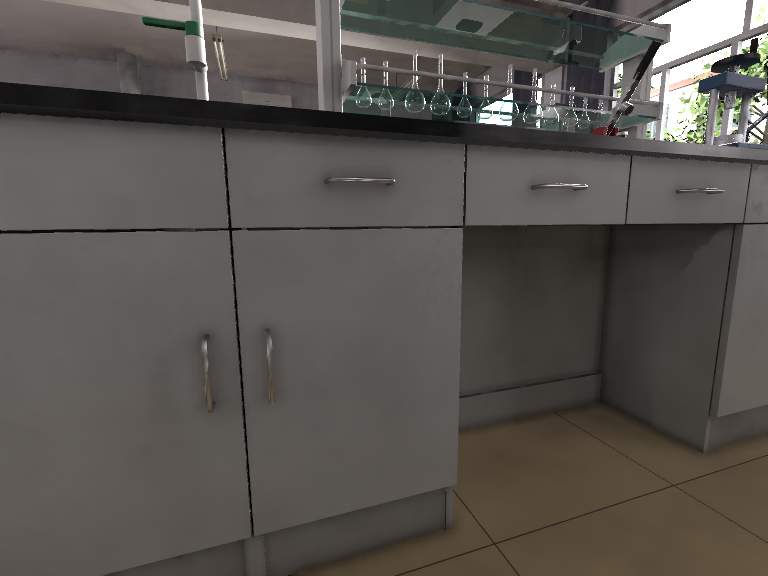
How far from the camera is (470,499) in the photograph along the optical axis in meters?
0.91

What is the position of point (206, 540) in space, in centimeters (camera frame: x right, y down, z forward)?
(-29.5, 42.0, 63.0)

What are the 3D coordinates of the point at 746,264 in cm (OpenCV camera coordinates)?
(94.2, -6.1, 98.4)

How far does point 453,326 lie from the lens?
72.4cm

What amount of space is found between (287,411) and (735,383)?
1.21m

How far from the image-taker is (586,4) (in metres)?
4.39

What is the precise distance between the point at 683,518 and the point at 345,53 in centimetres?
636.7

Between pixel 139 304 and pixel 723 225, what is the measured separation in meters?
1.34

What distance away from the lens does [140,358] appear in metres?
0.56

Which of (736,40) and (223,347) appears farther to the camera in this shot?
(736,40)

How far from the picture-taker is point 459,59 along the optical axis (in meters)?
4.53

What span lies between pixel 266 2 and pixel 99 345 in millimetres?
4180

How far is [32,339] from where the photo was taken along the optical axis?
0.51 meters

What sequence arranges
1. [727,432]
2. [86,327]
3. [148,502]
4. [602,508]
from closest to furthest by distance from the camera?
[86,327]
[148,502]
[602,508]
[727,432]

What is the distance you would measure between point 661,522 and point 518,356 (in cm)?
54.4

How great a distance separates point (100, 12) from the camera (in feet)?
14.79

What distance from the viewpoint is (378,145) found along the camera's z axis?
626mm

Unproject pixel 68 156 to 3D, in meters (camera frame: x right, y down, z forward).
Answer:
(-0.413, -0.172, 0.495)

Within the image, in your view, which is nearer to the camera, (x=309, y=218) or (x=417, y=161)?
(x=309, y=218)

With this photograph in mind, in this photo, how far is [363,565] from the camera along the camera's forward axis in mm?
733

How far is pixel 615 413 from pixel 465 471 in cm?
66.1

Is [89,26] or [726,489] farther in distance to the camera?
[89,26]

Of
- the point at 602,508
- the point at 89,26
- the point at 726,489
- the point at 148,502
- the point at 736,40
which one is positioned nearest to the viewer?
the point at 148,502
